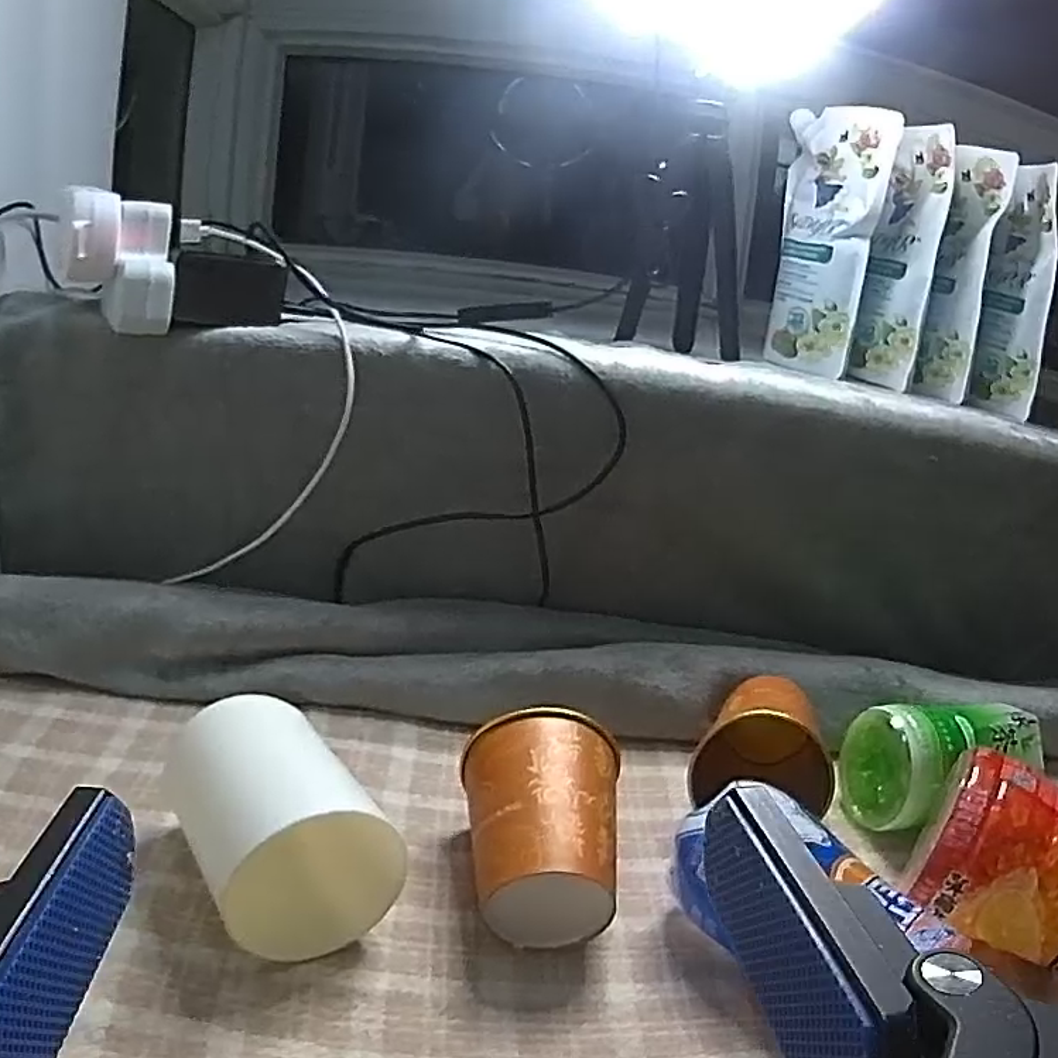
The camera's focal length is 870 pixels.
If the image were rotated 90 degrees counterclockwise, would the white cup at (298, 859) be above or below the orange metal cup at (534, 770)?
Below
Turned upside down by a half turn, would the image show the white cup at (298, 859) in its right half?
Yes
